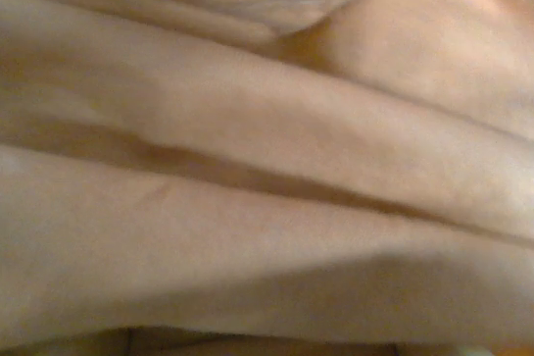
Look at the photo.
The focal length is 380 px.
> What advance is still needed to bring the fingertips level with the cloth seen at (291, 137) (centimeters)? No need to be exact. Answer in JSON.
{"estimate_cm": 1}
